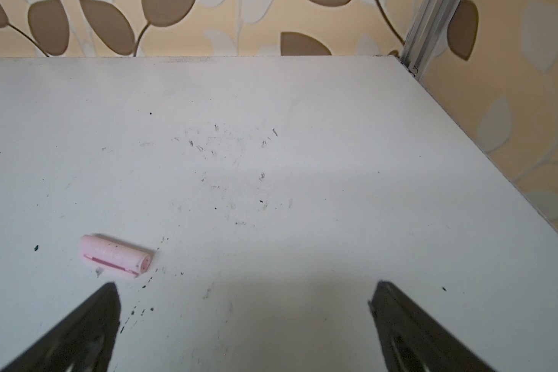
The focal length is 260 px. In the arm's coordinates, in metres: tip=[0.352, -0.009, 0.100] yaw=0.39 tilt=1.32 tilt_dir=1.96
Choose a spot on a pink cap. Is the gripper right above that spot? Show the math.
Pink cap: at (120, 258)
Where the gripper would land: (242, 361)
Error right in the picture: about -0.090 m
Error up in the picture: about 0.057 m
Picture right, in the arm's axes = (cos(yaw), sin(yaw)) = (cos(0.39), sin(0.39)) = (0.925, 0.380)
Picture up, in the arm's axes = (-sin(yaw), cos(yaw)) = (-0.380, 0.925)
Move = error right * picture right + error up * picture up = -0.090 * (0.925, 0.380) + 0.057 * (-0.380, 0.925) = (-0.105, 0.019) m
Target = tip + move = (0.352, -0.009) + (-0.105, 0.019) = (0.247, 0.010) m
Length of the move = sqrt((-0.105)^2 + 0.019^2) = 0.107 m
Lined up (within 0.02 m)? 0.107 >= 0.02, so no
